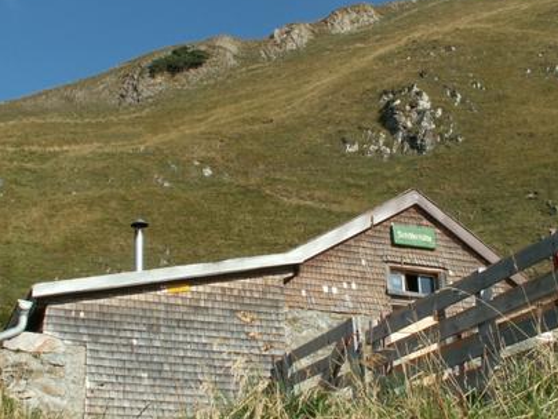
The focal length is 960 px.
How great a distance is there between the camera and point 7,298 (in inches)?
1299

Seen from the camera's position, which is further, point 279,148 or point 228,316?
point 279,148

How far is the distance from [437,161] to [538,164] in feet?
21.0

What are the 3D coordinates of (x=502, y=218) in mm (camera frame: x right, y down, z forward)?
(10696, 428, 45955)

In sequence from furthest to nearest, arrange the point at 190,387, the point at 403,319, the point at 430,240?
1. the point at 430,240
2. the point at 190,387
3. the point at 403,319

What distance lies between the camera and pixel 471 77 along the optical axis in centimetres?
6875

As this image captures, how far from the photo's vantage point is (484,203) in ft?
161

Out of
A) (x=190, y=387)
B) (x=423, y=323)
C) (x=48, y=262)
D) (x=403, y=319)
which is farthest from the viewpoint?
(x=48, y=262)

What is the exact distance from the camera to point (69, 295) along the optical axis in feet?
54.6

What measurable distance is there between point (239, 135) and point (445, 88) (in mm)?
14759

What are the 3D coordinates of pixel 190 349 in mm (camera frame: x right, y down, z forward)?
(-1590, 2523, 17429)

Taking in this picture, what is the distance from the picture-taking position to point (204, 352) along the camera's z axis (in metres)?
17.5

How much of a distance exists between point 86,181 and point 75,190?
7.86ft

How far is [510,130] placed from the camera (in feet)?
199

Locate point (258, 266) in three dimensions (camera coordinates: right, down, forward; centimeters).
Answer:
(-39, 109, 1838)

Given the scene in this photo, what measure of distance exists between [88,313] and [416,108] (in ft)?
162

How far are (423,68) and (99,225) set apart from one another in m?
34.1

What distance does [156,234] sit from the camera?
148ft

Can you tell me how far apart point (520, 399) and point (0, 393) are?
324 cm

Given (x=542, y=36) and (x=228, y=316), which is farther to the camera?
(x=542, y=36)

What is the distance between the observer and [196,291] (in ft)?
58.7

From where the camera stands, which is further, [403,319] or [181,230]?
[181,230]

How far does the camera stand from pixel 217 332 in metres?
17.7
